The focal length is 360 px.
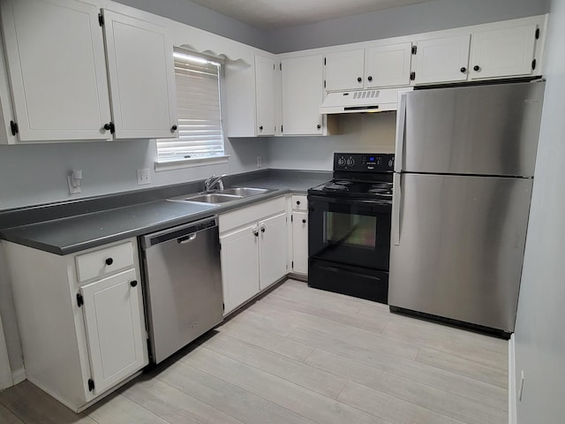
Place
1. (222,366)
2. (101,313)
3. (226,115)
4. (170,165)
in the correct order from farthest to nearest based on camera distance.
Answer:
(226,115), (170,165), (222,366), (101,313)

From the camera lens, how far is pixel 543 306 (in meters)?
1.30

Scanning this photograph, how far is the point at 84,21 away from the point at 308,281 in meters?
2.56

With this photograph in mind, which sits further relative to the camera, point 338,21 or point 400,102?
point 338,21

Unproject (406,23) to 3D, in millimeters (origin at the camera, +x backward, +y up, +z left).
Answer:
(-3197, 1688, -1111)

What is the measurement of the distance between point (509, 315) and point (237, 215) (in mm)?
2044

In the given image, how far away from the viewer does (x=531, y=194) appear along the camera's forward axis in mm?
2260

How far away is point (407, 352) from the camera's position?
235 cm

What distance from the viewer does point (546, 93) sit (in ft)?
6.59

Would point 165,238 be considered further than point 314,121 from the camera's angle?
No

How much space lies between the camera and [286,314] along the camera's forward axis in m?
2.87

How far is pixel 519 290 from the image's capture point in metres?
2.39

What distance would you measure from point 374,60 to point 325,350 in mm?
2388

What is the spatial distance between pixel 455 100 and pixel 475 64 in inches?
23.3

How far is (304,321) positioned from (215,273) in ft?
2.59

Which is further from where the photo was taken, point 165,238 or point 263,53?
point 263,53

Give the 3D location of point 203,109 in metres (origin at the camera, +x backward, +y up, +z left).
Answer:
(-3.22, 0.92, 0.71)

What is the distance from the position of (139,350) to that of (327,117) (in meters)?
2.49

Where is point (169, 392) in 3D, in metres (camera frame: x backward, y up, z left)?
(-2.01, -1.02, 0.64)

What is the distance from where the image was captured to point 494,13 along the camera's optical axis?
2.86m

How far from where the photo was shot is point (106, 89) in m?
2.04

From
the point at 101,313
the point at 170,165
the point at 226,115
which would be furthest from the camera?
the point at 226,115

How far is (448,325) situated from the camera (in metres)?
2.68
